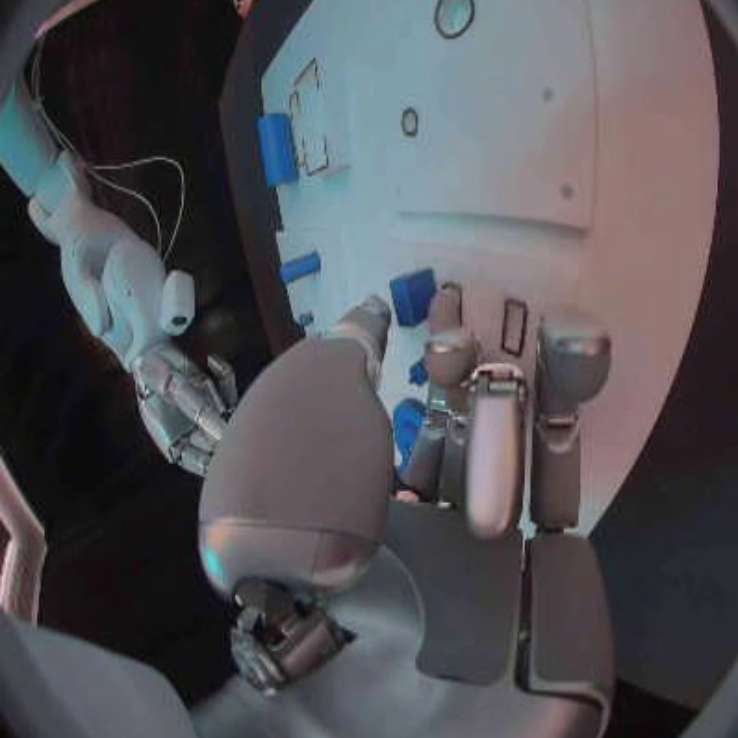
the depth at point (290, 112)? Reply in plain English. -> Roughly 7.1 inches from the viewpoint.
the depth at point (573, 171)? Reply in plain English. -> Roughly 2.5 inches from the viewpoint.
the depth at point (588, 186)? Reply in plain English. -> Roughly 2.4 inches from the viewpoint.
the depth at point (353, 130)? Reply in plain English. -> Roughly 5.7 inches from the viewpoint.
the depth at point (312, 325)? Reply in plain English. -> Roughly 12.1 inches from the viewpoint.
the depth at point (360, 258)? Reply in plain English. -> Roughly 7.5 inches from the viewpoint.
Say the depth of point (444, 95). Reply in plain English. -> Estimated at 3.5 inches.
